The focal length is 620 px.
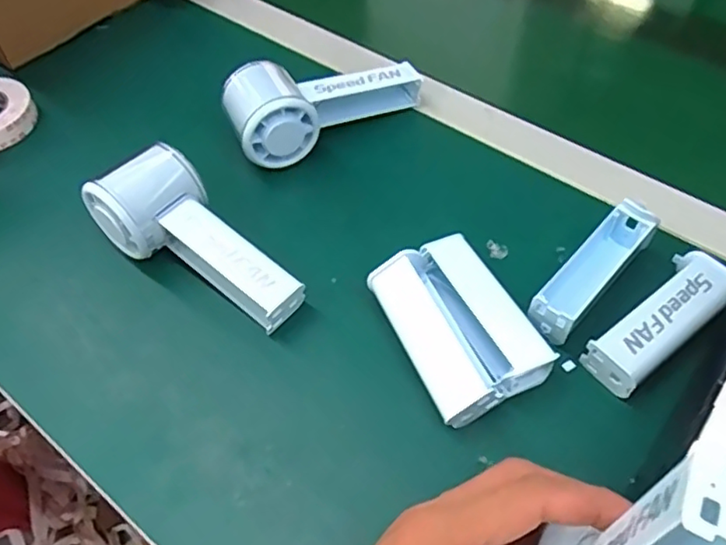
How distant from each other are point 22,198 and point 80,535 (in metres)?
0.722

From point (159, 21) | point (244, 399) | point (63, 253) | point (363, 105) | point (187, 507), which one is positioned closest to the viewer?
point (187, 507)

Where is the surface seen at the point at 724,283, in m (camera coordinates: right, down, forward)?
(0.212, 0.007, 0.361)

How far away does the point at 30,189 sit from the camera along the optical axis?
1.549 ft

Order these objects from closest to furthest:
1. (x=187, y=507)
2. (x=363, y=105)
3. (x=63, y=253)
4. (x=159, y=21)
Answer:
(x=187, y=507) → (x=63, y=253) → (x=363, y=105) → (x=159, y=21)

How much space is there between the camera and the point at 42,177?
1.555ft

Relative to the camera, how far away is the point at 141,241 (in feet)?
1.274

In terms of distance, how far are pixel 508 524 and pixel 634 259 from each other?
22.7 cm

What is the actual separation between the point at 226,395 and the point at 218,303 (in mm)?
62

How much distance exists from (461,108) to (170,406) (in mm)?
317

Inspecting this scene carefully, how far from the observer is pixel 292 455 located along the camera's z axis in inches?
13.09

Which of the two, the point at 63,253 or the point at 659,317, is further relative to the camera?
the point at 63,253

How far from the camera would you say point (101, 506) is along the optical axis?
99.5cm

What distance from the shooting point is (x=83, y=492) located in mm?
1004

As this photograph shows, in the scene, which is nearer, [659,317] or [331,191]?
[659,317]

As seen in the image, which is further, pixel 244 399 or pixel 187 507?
pixel 244 399

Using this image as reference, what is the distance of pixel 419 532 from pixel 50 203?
370mm

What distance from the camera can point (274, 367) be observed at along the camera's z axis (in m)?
0.367

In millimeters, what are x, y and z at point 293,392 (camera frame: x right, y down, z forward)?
(-40, 70, 356)

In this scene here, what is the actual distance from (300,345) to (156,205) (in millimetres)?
129

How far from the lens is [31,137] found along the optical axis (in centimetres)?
49.3

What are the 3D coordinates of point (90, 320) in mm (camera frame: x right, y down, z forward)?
(-175, 31, 396)

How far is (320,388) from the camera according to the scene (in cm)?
35.8
